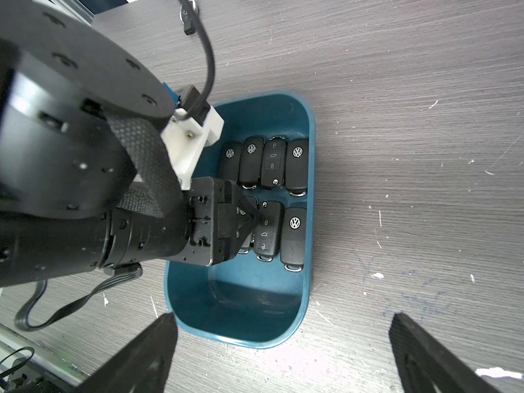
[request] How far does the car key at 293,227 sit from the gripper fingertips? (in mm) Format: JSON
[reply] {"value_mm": 159}
